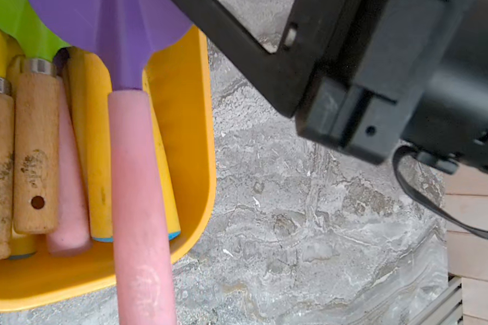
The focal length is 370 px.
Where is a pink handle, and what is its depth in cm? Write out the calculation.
Position in the image: (141, 217)
Edge pixels: (112, 220), (165, 216)
Span in pixels = √((165 − 112)² + (220 − 216)²) = 53 px
Actual span ≈ 2.1 cm
Depth = focal length × actual span ÷ span in pixels = 370 × 2.1 ÷ 53 = 14.7 cm
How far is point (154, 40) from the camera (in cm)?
15.0
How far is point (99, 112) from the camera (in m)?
0.21
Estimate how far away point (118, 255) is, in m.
0.15
